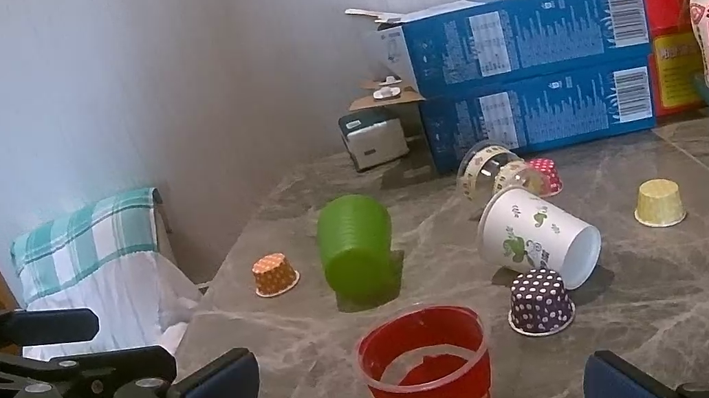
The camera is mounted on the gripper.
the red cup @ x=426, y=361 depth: 28.5 cm
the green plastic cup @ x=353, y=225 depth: 46.1 cm
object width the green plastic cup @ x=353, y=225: 6.4 cm
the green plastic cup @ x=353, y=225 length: 10.2 cm
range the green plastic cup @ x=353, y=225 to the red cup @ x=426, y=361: 20.3 cm
